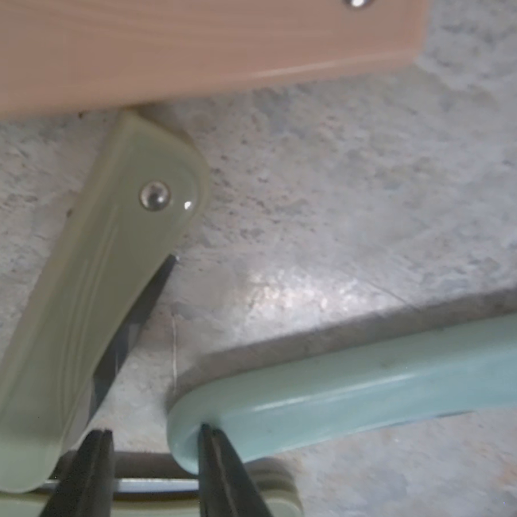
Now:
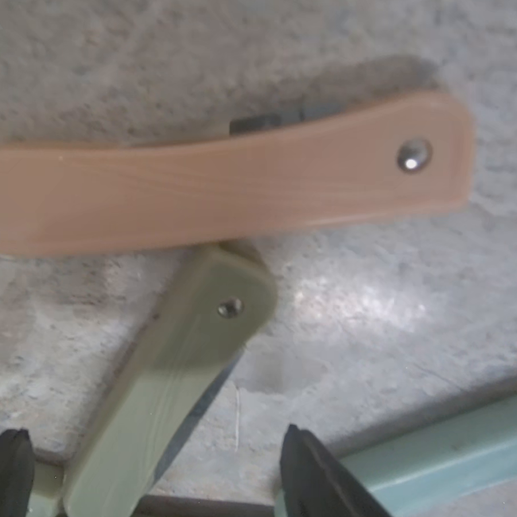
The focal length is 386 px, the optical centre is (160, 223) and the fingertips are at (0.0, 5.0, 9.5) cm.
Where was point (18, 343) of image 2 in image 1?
out of view
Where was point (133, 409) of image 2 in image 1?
[44, 338]
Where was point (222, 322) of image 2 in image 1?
[145, 217]
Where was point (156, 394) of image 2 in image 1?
[69, 317]
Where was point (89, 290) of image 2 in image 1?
out of view
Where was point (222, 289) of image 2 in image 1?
[143, 170]
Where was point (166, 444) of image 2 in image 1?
[86, 384]
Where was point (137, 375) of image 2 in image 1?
[46, 292]
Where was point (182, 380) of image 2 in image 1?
[99, 298]
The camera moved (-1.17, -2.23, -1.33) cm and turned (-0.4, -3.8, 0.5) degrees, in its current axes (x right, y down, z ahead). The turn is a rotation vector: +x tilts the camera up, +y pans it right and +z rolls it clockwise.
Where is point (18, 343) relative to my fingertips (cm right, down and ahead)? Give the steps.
In image 1: out of view, so can't triangulate
Depth ~ 10.3 cm
Right of the camera ~ -3.8 cm
Down from the camera ~ 3.0 cm
From the fingertips = (right, down, depth) - fingertips = (-3.8, 3.0, 10.3) - (0.0, 5.0, 9.5) = (-3.8, -2.0, 0.8) cm
Between the fingers? no
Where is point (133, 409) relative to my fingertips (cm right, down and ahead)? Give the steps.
In image 1: (44, 338)
Lens distortion: small
With the camera's turn undone = (44, 338) rotated by (0.4, 3.8, -0.5) degrees = (73, 334)
Disparity in y = 334 - 409 = -75 px
Pixels from centre = 334 - 223 = 111 px
Depth = (focal length * move down - pixels from centre * move ahead) / disparity = (386 * (-2.23) - 111 * (-1.33)) / (-75) = (-860.78 - (-147.63)) / (-75) = -713.15 / (-75) = 9.5 cm
Right of the camera ~ -0.6 cm
Down from the camera ~ 4.3 cm
From the fingertips = (right, down, depth) - fingertips = (-0.6, 4.3, 9.5) - (0.0, 5.0, 9.5) = (-0.6, -0.7, 0.0) cm
Between the fingers? yes
